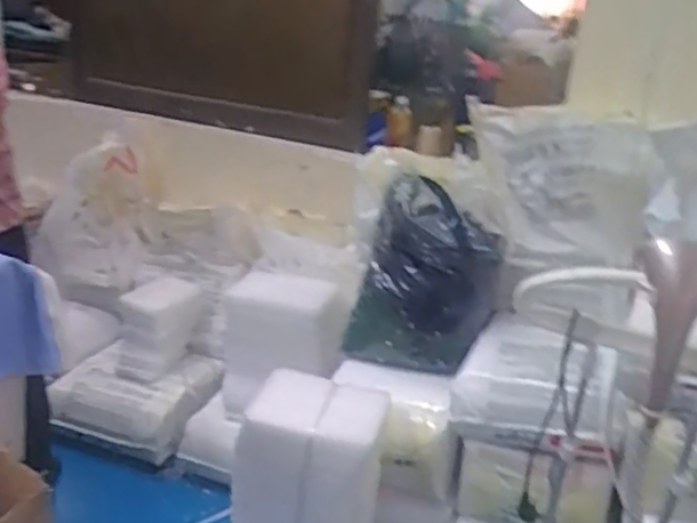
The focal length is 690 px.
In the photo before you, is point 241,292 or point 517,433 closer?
point 517,433

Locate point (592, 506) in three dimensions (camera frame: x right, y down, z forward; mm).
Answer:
(532, 534, 1501)

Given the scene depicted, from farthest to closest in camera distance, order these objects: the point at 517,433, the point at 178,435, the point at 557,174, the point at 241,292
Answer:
1. the point at 241,292
2. the point at 178,435
3. the point at 557,174
4. the point at 517,433

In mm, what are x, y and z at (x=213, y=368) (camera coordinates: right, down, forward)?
(-403, 318, 2052)

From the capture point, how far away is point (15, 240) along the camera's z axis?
60.12 inches

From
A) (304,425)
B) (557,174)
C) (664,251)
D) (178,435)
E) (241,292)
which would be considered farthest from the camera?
(241,292)

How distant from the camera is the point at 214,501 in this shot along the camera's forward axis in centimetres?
181.6

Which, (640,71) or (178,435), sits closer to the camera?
(640,71)

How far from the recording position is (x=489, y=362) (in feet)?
5.169

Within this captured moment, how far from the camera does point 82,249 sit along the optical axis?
2.145 metres

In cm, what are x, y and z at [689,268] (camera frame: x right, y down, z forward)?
(50.7, 1.1, 102.4)

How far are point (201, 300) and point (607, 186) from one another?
1184mm

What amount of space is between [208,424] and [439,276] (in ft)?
2.456

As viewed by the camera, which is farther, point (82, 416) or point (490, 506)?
point (82, 416)

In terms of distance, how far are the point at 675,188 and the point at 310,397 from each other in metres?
0.855

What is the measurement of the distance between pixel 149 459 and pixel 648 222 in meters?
1.426

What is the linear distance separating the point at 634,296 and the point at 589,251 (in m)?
0.265

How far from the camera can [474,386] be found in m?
1.565

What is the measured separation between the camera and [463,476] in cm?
158.5

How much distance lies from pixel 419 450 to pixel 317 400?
13.04 inches

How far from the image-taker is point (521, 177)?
174.6 cm

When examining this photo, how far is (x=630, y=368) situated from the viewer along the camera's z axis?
132.7 cm

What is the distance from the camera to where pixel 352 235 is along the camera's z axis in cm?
204.0
